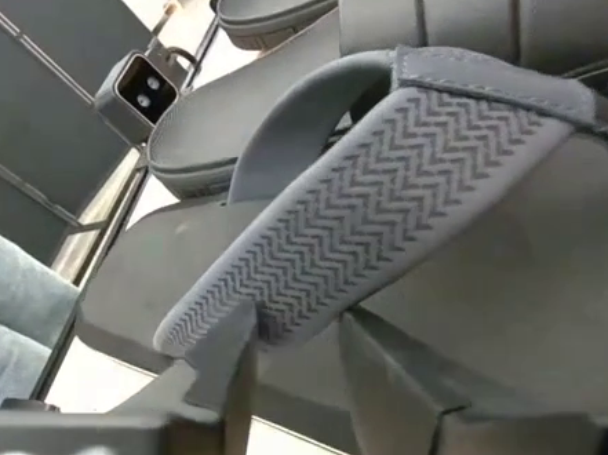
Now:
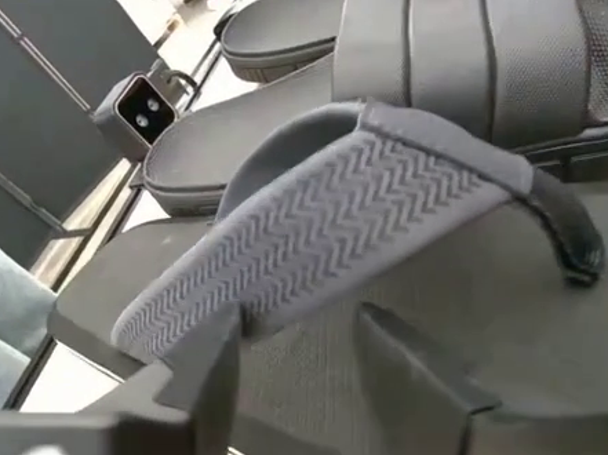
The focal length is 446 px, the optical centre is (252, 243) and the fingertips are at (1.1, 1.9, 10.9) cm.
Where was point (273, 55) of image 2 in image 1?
[272, 19]
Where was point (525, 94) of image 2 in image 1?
[554, 16]
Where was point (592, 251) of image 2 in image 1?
out of view
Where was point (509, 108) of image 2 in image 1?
[536, 34]
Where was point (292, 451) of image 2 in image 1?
[317, 414]
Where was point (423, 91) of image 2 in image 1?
[440, 28]
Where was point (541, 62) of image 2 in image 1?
out of view
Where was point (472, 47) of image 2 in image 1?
out of view
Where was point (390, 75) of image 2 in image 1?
[402, 16]
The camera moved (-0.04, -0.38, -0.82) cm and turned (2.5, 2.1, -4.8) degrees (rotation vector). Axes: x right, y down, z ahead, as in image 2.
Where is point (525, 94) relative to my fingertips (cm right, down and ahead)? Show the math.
Match in image 1: (554, 16)
Lens distortion: small
Corrected for the turn = (554, 16) rotated by (-2.5, -2.1, 4.8) degrees = (541, 69)
Shift in y = 69 − 94 = -25 px
Pixels from centre = 69 − 243 = -174 px
Depth = (focal length × move down − pixels from centre × move ahead) ÷ shift = (446 × (-0.38) − (-174) × (-0.82)) ÷ (-25) = (-169.48 − 142.68) ÷ (-25) = -312.16 ÷ (-25) = 12.5 cm
Right of the camera ≈ 7.8 cm
Down from the camera ≈ -4.2 cm
Offset = (right, down, depth) − fingertips = (7.8, -4.2, 12.5) − (1.1, 1.9, 10.9) = (6.7, -6.1, 1.6) cm
Is that point where the fingertips would close? no
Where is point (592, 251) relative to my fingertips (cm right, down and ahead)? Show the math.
Match in image 1: out of view, so can't triangulate
Depth by eye ≈ 10.2 cm
Right of the camera = (x − centre x) × depth ÷ focal length = (592 − 252) × 10.2 ÷ 446 = 7.8 cm
Down from the camera = (y − centre y) × depth ÷ focal length = (251 − 243) × 10.2 ÷ 446 = 0.2 cm
Offset = (right, down, depth) − fingertips = (7.8, 0.2, 10.2) − (1.1, 1.9, 10.9) = (6.7, -1.7, -0.7) cm
Is that point where the fingertips would close? no
